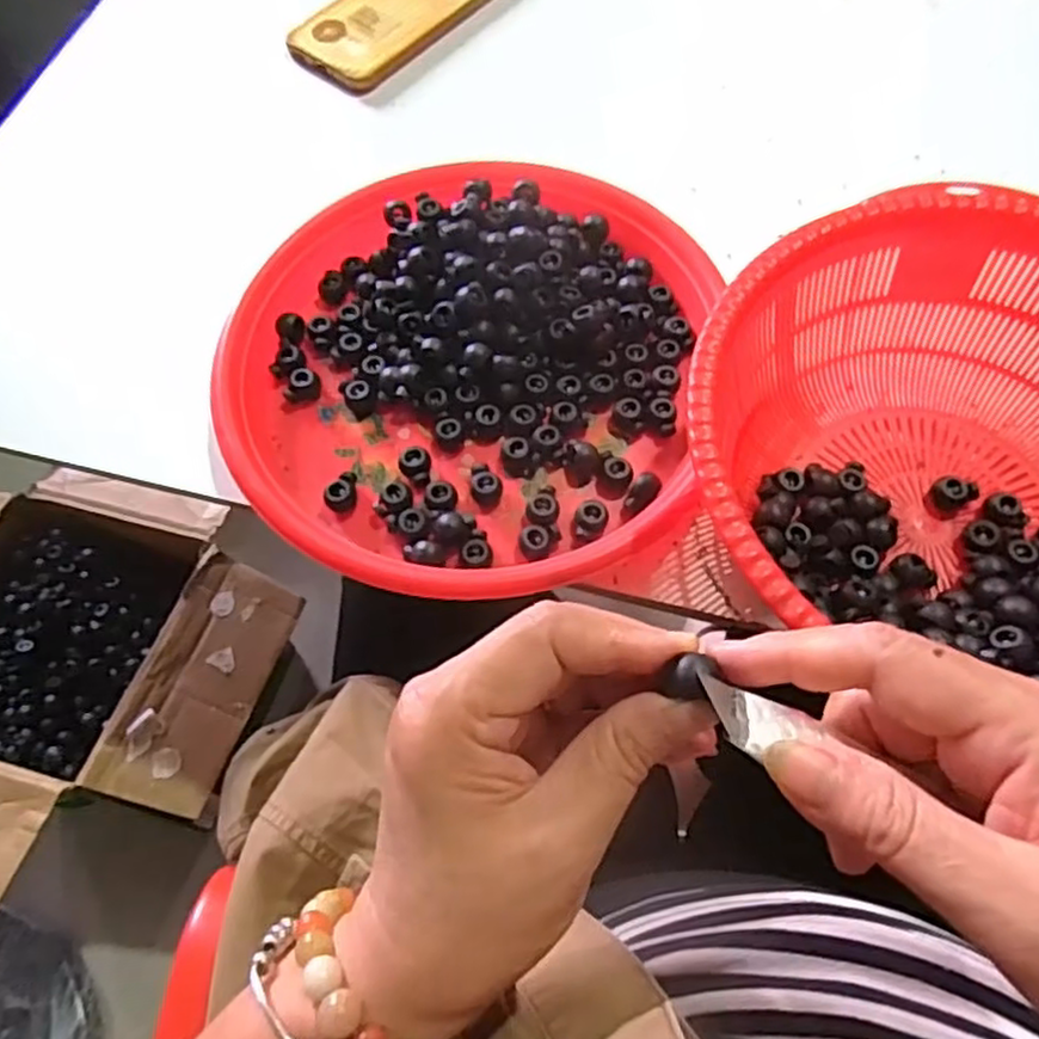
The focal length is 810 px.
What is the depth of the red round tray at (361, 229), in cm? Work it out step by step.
Endpoints: (220, 332), (701, 332)
Real span ≈ 23.9 cm
Apparent span = 701 − 220 = 481 px
Depth = focal length × real span / apparent span = 810 × 23.9 / 481 = 40.2 cm
